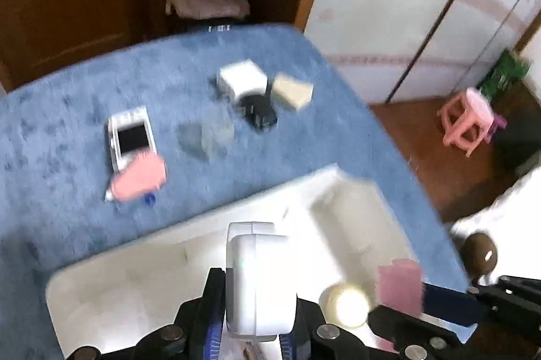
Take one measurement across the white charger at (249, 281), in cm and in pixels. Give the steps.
Actual span ≈ 2.1 cm
Opposite edges: (226, 281), (293, 281)
Apparent span = 293 - 226 = 67 px
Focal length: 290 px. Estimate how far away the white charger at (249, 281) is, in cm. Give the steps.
Distance from the camera = focal length * actual span / apparent span = 290 * 2.1 / 67 = 9.1 cm
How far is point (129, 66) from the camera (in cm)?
40.7
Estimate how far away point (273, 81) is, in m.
0.427
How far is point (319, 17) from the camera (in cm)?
77.6
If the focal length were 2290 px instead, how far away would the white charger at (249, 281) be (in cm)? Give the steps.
Distance from the camera = focal length * actual span / apparent span = 2290 * 2.1 / 67 = 71.8 cm
